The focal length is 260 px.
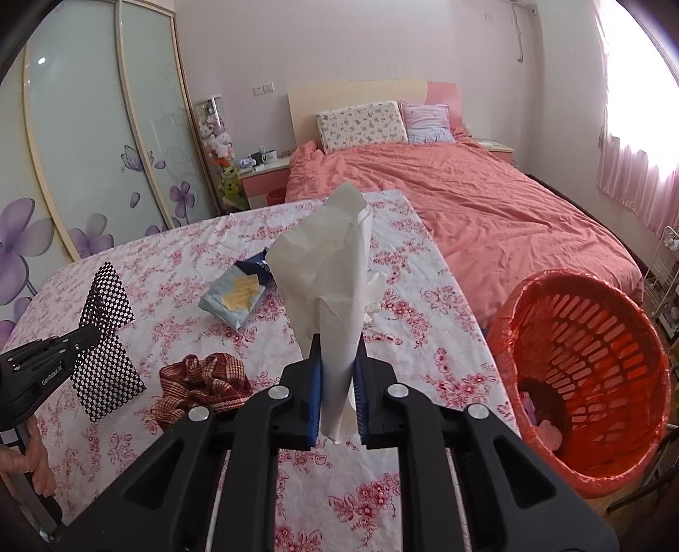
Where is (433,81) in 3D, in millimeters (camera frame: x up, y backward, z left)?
(1773, -1771, -865)

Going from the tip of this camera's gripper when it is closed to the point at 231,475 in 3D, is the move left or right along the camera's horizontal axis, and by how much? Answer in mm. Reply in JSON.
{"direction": "left", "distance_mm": 26}

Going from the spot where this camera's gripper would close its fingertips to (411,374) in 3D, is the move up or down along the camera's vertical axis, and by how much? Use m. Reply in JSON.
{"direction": "down", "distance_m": 0.039}

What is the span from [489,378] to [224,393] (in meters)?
0.196

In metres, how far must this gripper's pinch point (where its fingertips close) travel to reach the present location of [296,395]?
0.051

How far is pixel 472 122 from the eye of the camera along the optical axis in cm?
202.3

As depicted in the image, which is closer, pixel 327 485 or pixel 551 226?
pixel 327 485

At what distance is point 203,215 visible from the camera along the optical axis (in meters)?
2.034

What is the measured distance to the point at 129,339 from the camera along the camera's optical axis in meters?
0.245

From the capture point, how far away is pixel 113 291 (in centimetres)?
19.4

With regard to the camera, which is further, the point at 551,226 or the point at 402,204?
the point at 551,226

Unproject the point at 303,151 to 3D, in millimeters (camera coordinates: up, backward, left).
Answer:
(930, -1779, 259)

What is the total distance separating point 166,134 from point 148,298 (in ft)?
6.099

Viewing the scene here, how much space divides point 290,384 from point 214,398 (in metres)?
0.103

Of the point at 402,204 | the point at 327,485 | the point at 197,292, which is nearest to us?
the point at 327,485

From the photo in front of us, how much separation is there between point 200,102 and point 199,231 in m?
2.033

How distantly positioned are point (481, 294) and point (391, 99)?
1.978 metres

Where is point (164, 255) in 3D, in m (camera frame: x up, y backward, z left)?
(0.039, -0.401, 0.317)

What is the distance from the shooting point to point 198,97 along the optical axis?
1670 millimetres

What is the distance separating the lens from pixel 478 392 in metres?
0.162

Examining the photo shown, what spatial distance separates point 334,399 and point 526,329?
322 mm

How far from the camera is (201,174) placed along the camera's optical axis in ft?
6.617

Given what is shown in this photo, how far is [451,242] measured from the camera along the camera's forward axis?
0.751m

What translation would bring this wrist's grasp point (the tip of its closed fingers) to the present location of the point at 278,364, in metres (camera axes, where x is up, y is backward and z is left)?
(-0.037, -0.080, 0.052)

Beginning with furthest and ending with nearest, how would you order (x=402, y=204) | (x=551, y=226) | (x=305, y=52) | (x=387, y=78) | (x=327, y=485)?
1. (x=387, y=78)
2. (x=305, y=52)
3. (x=551, y=226)
4. (x=402, y=204)
5. (x=327, y=485)

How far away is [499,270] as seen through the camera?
605 millimetres

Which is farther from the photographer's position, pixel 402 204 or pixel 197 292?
pixel 402 204
